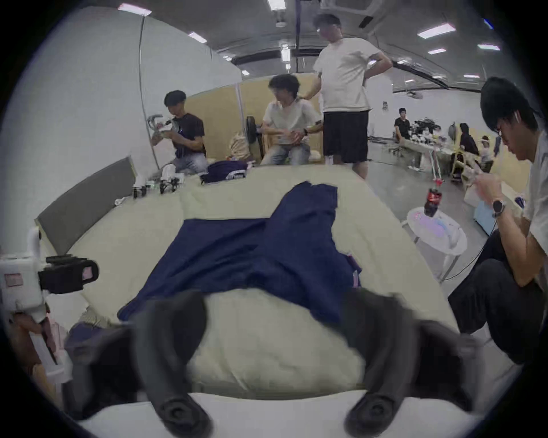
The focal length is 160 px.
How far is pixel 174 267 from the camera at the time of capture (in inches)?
14.93

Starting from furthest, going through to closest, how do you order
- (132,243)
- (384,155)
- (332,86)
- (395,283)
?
(384,155) > (332,86) > (132,243) > (395,283)

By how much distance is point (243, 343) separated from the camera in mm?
230

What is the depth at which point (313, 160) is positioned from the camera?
4.580 ft

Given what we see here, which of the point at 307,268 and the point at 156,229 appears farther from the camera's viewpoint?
the point at 156,229

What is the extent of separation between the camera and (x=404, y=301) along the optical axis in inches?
9.44

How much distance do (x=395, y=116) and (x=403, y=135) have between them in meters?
3.675

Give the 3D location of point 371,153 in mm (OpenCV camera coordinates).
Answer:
(2450, -1663, 3402)

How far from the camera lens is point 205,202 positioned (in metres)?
0.730

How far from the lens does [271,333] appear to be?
24.4cm

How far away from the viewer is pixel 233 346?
0.735 ft

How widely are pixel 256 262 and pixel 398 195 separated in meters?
1.981

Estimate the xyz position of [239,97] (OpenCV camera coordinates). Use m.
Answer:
(-0.438, -1.566, 1.676)

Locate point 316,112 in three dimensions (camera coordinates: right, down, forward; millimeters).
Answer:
(386, -964, 1229)

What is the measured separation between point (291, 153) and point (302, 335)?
1.379 metres

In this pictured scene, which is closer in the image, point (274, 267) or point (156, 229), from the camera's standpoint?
point (274, 267)

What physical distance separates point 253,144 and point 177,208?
1.501 meters

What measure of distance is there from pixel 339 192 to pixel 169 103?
1.619 m

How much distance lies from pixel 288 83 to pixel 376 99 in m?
6.792

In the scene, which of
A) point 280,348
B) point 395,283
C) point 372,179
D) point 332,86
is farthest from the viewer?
point 372,179

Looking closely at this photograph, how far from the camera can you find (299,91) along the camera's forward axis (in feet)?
5.011

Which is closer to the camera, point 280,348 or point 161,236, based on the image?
point 280,348

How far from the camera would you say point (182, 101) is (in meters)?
1.115
